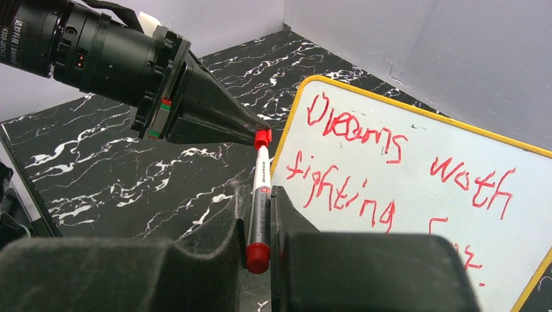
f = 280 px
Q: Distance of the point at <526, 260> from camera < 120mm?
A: Nope.
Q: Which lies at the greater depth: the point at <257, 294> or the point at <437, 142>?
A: The point at <257, 294>.
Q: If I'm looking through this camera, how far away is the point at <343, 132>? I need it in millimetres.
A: 315mm.
